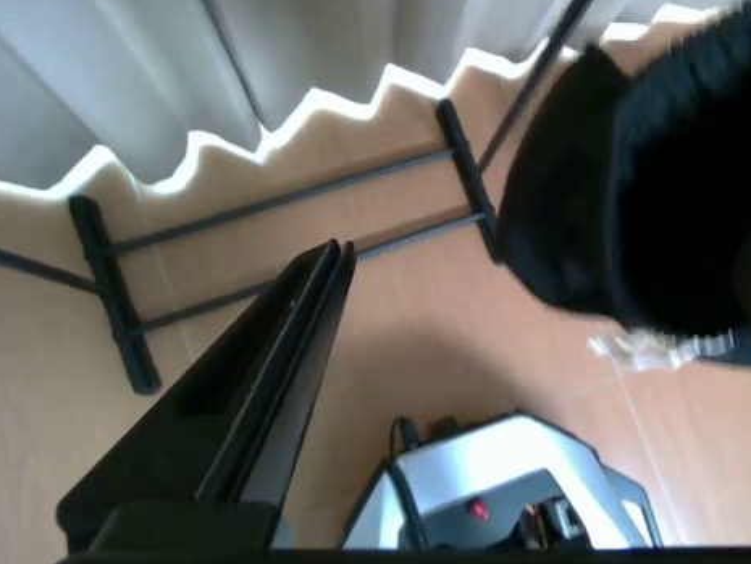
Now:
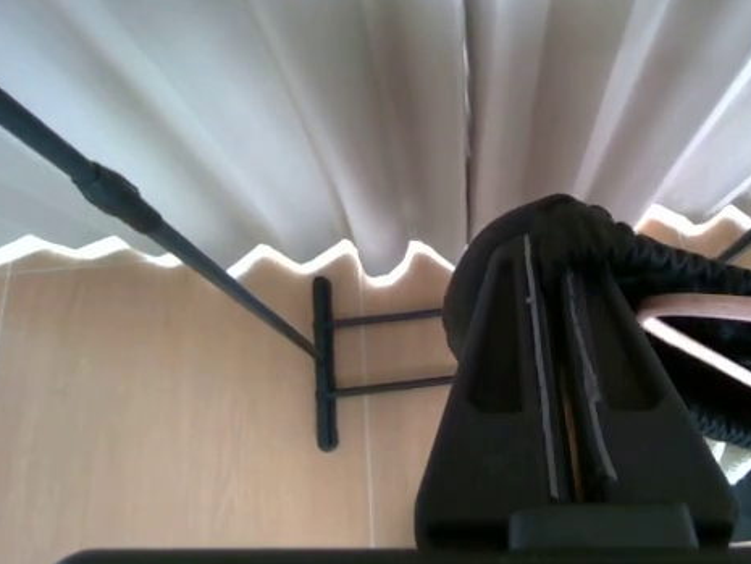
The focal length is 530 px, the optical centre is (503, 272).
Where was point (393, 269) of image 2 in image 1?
[175, 169]
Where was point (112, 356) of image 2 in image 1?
out of view
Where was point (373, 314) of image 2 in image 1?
[165, 227]
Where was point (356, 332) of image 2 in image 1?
[147, 253]
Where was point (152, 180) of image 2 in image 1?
out of view
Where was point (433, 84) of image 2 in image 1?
out of view
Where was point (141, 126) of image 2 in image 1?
out of view
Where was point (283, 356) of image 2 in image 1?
[56, 301]
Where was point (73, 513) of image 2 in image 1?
out of view
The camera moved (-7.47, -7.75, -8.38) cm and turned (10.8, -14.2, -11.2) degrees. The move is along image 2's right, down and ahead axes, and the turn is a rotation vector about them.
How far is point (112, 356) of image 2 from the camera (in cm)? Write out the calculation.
Same point in image 1: out of view, so can't triangulate
Depth ≈ 118.6 cm
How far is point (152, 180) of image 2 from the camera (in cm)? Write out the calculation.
Same point in image 1: out of view, so can't triangulate
Depth ≈ 80.0 cm
